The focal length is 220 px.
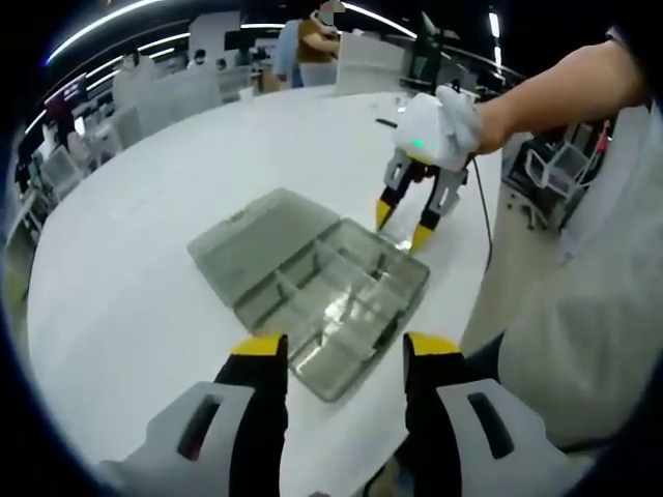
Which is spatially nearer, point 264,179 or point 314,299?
point 314,299

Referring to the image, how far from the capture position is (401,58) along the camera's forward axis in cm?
117.1

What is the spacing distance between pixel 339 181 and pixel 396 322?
0.920ft

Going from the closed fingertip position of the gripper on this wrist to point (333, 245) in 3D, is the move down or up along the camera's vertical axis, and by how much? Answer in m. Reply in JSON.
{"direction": "up", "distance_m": 0.044}

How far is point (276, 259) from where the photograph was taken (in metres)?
0.247

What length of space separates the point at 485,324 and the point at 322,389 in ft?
4.313

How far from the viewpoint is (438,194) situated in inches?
9.13

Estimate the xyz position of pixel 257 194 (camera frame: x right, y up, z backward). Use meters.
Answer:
(-0.143, 0.079, -0.349)

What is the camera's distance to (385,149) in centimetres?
51.4

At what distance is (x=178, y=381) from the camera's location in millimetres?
144

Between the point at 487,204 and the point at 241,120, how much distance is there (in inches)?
30.83

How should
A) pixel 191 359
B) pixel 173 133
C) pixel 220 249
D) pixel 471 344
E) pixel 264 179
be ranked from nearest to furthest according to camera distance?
pixel 191 359 → pixel 220 249 → pixel 264 179 → pixel 173 133 → pixel 471 344

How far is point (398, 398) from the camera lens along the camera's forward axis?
16.7 cm

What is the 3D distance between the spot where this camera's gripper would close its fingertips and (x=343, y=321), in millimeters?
102

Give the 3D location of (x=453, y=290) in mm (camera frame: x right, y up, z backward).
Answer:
(146, -65, -257)

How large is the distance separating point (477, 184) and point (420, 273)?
392mm

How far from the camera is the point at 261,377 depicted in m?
0.066

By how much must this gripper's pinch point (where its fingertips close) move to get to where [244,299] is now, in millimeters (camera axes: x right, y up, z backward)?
(-85, -3, -56)

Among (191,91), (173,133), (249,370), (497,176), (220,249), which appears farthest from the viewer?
(191,91)

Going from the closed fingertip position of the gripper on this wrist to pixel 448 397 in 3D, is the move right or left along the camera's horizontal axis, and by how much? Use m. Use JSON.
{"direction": "right", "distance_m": 0.037}

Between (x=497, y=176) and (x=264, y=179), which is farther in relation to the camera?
(x=497, y=176)

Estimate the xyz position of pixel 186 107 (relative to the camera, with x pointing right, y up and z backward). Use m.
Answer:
(-0.782, 0.676, -0.751)

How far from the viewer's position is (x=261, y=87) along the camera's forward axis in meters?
2.975

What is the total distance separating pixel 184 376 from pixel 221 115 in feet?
2.994

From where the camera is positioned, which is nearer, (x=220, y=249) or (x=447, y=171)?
(x=447, y=171)

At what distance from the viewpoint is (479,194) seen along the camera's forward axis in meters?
0.432

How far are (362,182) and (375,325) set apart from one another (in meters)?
0.265
